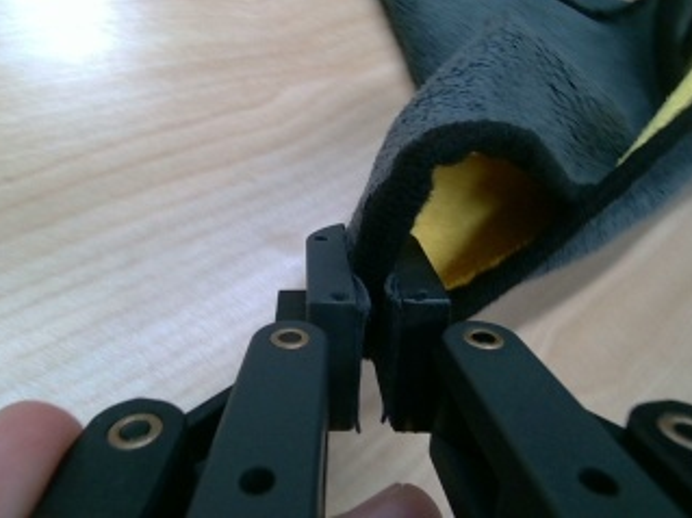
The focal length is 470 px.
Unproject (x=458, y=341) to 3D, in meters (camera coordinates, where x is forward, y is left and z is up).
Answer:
(0.074, -0.017, -0.013)

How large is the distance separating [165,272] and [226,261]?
1.7 centimetres

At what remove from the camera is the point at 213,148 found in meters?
0.145

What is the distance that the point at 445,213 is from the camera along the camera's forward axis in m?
0.151

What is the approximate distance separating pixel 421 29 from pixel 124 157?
0.137 metres

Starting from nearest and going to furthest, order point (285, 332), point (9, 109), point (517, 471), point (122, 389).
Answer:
point (517, 471), point (285, 332), point (122, 389), point (9, 109)

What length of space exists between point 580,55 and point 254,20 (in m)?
0.153

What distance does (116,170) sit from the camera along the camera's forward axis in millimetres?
130

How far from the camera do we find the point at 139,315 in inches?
4.46

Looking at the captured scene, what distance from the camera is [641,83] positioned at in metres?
0.241

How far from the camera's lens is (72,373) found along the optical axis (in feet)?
0.335

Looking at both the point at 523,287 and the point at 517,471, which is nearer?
the point at 517,471

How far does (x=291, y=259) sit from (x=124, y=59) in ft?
0.292

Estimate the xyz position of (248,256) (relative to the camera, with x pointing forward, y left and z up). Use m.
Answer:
(0.131, 0.028, 0.001)

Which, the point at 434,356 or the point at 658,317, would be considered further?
the point at 658,317

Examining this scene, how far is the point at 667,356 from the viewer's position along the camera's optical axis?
0.168 meters

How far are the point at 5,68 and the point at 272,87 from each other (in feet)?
0.272

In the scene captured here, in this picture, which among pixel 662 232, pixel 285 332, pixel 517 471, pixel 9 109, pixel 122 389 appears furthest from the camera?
pixel 662 232

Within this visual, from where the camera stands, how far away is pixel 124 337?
110 millimetres

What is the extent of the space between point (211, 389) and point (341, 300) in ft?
0.162

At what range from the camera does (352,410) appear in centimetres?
8.3

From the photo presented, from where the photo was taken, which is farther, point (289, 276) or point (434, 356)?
point (289, 276)

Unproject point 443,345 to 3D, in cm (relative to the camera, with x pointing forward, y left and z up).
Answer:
(7.5, -1.5, -1.4)
